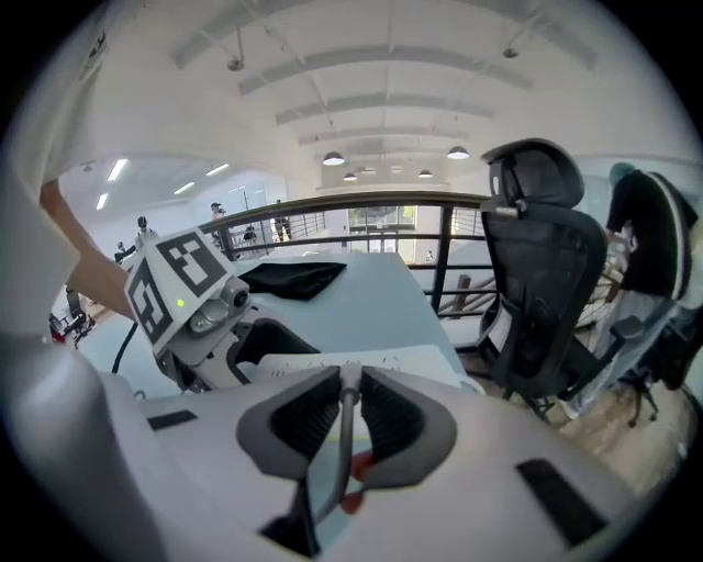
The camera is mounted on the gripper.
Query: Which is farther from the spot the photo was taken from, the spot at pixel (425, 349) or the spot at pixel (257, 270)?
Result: spot at pixel (257, 270)
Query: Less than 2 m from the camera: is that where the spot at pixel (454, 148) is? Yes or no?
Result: No.
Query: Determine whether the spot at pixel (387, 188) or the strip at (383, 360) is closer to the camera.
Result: strip at (383, 360)
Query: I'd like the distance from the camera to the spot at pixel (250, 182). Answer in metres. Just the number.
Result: 4.29
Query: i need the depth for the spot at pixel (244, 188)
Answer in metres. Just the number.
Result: 4.39
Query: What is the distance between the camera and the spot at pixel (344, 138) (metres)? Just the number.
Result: 4.20
